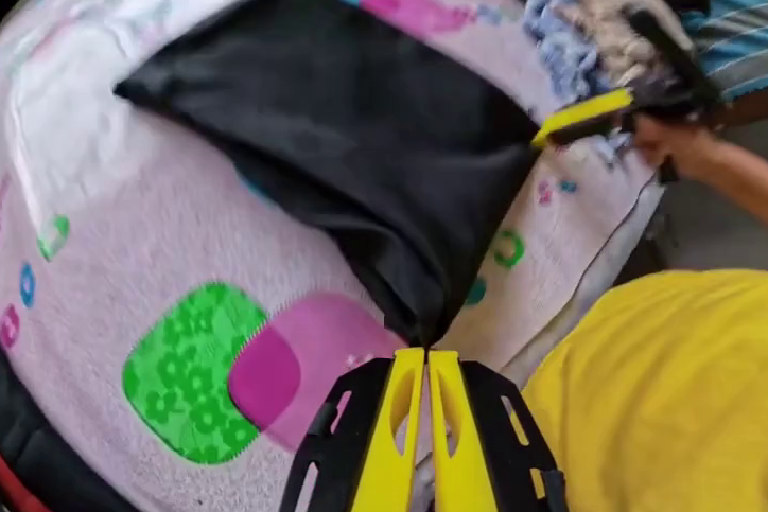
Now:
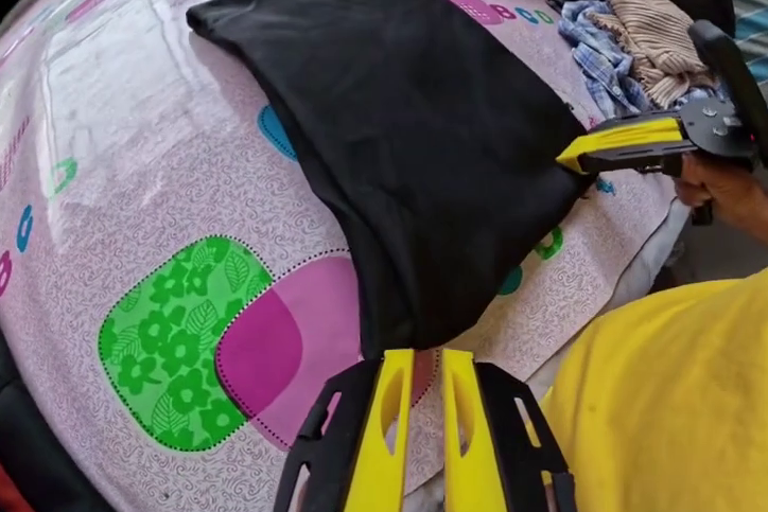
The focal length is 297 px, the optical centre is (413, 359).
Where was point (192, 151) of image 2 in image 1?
[178, 201]
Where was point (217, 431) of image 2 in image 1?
[237, 444]
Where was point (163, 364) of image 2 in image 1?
[184, 395]
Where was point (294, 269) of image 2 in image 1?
[285, 305]
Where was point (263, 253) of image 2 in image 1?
[257, 294]
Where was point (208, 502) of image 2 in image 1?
[236, 503]
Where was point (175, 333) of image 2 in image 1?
[190, 368]
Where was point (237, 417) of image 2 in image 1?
[252, 431]
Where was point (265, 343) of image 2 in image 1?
[268, 370]
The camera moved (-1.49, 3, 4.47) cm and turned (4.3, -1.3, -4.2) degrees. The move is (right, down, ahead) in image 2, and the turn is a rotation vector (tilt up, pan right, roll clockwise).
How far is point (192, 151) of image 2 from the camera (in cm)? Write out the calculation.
Match in image 1: (178, 201)
Lens distortion: too large to triangulate
Depth by eye ≈ 17.2 cm
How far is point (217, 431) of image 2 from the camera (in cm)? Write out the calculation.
Match in image 1: (237, 444)
Lens distortion: too large to triangulate
Depth by eye ≈ 18.8 cm
